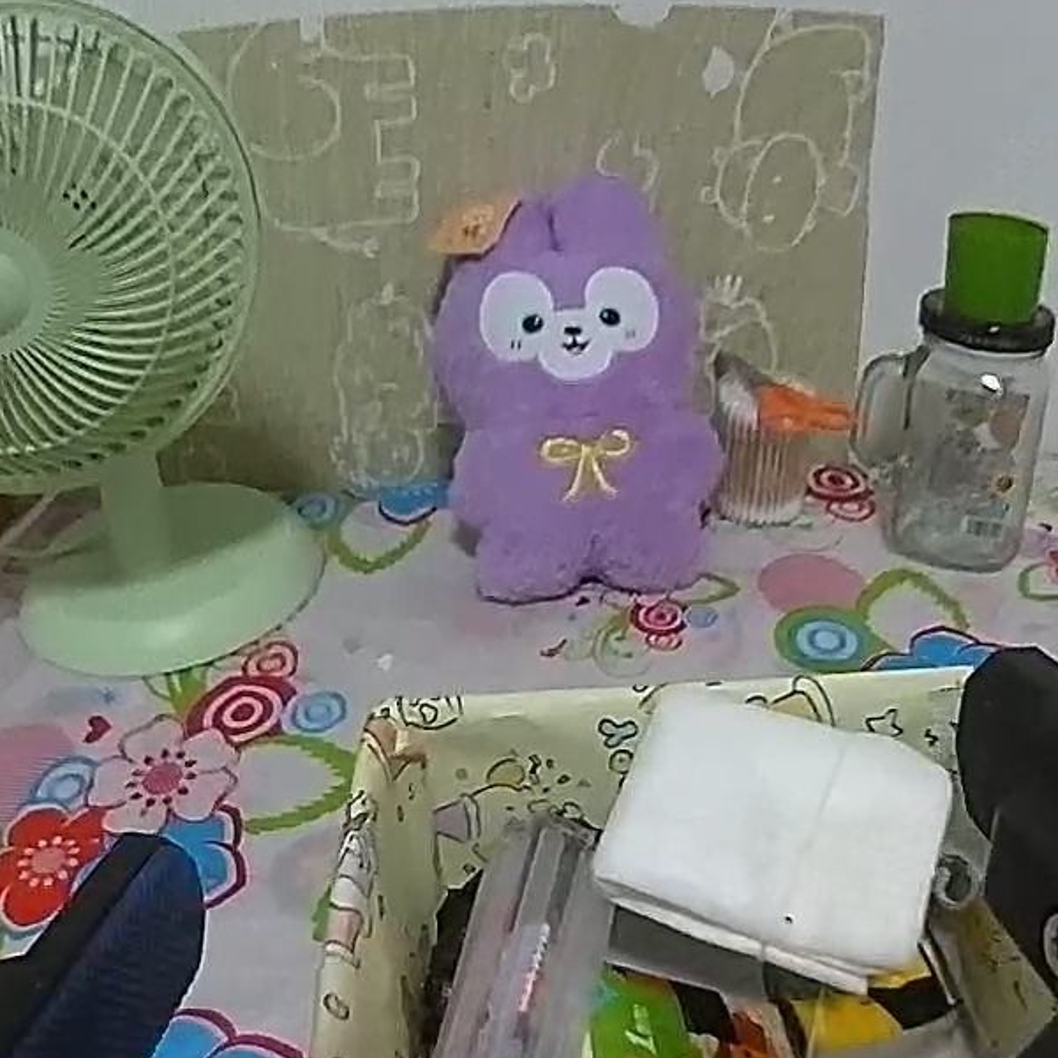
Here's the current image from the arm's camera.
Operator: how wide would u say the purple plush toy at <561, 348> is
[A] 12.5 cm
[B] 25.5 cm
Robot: A
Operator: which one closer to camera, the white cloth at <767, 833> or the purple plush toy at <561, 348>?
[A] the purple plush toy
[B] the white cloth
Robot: B
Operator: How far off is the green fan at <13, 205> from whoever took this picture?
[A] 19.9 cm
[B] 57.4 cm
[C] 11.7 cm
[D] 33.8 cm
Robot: D
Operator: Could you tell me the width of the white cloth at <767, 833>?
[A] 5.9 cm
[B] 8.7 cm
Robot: B
